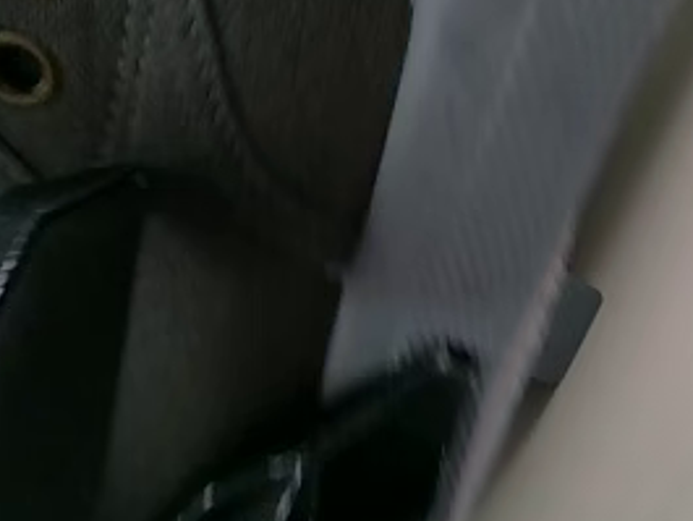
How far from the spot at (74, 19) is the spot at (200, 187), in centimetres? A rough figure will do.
roughly 2 cm
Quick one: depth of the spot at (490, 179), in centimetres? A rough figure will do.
roughly 9 cm
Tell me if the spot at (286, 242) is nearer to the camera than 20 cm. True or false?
true
